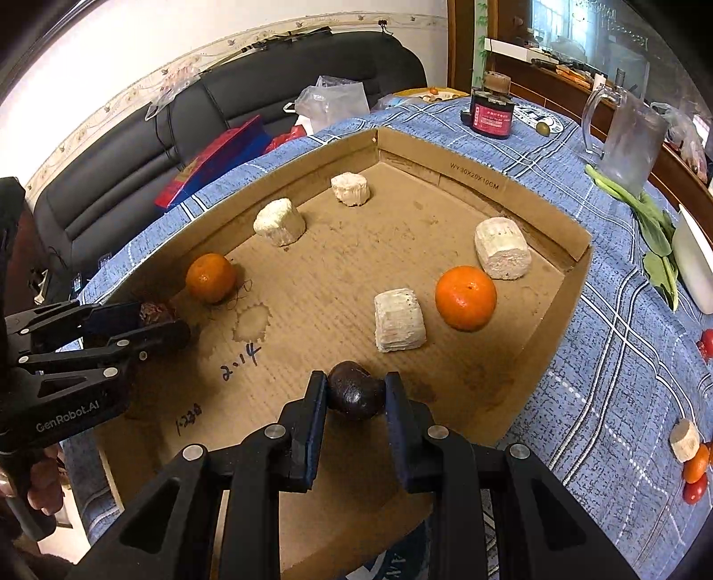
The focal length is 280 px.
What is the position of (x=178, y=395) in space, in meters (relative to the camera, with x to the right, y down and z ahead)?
(-0.104, 0.053, 0.134)

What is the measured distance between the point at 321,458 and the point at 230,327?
93mm

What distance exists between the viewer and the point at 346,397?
0.109 meters

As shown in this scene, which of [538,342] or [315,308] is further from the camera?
[315,308]

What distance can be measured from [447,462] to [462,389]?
0.070 m

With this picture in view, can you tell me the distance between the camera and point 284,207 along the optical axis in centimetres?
17.1

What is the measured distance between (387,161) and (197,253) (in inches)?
7.27

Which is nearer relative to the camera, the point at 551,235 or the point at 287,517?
the point at 287,517

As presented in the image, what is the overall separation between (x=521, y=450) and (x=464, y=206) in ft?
0.603

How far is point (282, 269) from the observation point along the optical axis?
0.174 m

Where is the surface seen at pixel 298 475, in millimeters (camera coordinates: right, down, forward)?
(-14, 44, 61)

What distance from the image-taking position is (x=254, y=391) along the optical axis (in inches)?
5.22

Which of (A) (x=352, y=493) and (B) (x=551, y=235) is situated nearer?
(A) (x=352, y=493)

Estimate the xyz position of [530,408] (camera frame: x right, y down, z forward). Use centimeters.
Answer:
(9.4, 5.3, 11.5)

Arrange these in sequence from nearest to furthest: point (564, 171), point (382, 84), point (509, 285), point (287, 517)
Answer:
point (287, 517)
point (509, 285)
point (564, 171)
point (382, 84)

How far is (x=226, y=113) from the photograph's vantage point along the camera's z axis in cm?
70.4

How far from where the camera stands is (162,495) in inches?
1.74

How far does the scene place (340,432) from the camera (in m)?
0.120

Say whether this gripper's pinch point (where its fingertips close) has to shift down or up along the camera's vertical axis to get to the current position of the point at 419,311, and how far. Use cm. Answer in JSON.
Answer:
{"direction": "up", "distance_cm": 3.5}

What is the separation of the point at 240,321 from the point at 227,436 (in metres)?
0.068

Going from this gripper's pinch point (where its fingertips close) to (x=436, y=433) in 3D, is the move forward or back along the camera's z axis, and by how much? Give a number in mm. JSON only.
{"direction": "back", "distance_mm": 56}

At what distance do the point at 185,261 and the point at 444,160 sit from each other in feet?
0.691

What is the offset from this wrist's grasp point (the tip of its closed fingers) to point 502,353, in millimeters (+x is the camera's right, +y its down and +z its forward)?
(80, -11, 2)

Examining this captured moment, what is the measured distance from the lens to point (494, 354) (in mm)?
131

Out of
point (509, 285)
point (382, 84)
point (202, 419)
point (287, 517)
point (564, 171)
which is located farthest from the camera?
point (382, 84)

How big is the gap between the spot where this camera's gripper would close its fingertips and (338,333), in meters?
0.029

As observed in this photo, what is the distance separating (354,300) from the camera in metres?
0.156
